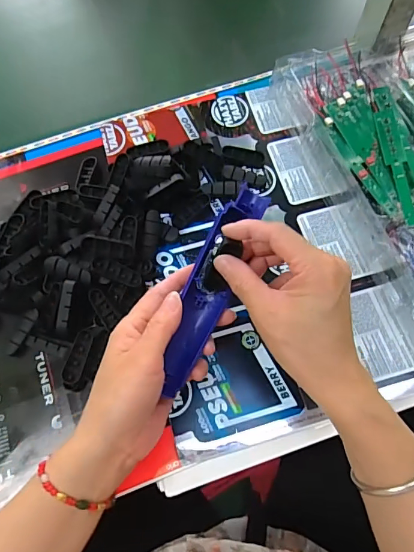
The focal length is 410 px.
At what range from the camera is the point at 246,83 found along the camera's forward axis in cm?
49.0

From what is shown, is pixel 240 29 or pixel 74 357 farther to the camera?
pixel 240 29

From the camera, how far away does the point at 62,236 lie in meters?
0.396

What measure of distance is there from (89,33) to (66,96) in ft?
0.331

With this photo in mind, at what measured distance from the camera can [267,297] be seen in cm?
27.8

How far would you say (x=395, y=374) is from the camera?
1.188 ft

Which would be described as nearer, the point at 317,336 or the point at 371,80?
the point at 317,336

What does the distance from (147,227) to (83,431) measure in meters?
0.203

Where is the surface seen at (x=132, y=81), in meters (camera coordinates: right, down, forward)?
(-0.104, -0.270, 0.568)

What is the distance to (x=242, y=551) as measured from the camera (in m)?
0.305

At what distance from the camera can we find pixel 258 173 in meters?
0.449

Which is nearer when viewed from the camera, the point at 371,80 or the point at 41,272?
the point at 41,272

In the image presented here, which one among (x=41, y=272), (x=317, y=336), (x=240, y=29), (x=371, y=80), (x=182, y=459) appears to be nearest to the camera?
(x=317, y=336)

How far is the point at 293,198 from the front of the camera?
1.440 ft

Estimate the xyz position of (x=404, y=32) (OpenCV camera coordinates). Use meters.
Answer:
(0.232, -0.287, 0.481)

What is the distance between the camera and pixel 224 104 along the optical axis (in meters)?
0.481

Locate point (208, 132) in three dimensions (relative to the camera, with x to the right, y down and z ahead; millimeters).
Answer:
(2, -164, 468)

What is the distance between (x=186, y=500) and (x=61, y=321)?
1.262 ft

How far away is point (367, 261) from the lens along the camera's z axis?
40.1cm

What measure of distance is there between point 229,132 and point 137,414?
0.332 meters

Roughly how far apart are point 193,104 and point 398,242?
0.275 m

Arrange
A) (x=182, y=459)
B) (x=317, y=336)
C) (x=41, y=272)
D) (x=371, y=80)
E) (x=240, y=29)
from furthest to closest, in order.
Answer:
1. (x=240, y=29)
2. (x=371, y=80)
3. (x=41, y=272)
4. (x=182, y=459)
5. (x=317, y=336)

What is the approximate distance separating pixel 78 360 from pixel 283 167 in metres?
0.293
